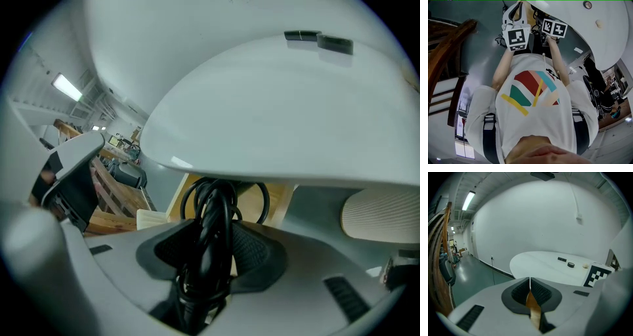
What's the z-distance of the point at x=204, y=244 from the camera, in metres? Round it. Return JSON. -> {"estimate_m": 0.1}
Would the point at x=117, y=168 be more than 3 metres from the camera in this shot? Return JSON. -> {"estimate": false}
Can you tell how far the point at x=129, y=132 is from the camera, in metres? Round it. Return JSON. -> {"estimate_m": 3.9}
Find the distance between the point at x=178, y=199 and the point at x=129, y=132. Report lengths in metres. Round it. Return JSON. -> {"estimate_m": 5.7}
